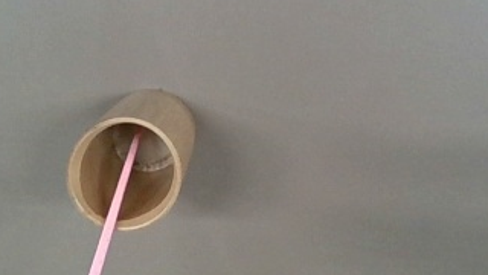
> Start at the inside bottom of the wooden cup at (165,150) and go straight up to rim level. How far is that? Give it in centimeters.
12 cm
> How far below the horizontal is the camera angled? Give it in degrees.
76 degrees
